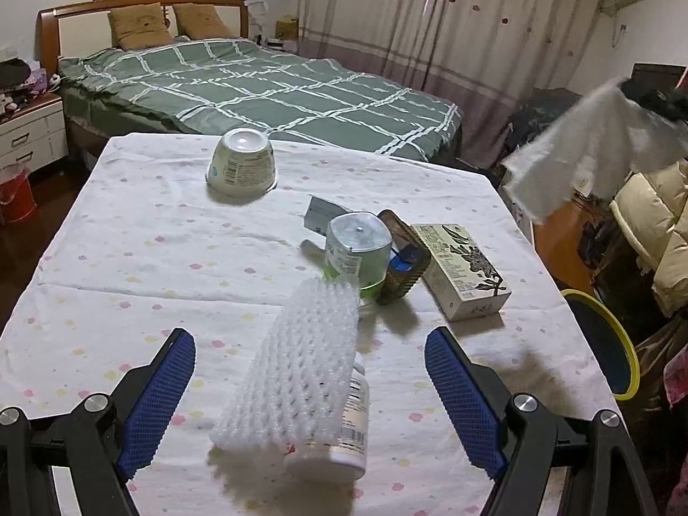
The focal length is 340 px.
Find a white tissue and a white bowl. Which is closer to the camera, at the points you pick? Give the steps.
White tissue: pixel (572, 154), depth: about 15.5 cm
White bowl: pixel (243, 161), depth: about 38.2 cm
Depths: 15.5 < 38.2
Closer: white tissue
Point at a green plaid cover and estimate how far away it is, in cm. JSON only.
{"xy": [213, 87], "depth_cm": 140.3}
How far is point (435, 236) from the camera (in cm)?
35.5
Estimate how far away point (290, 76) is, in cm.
178.0
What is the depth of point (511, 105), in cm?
240.0
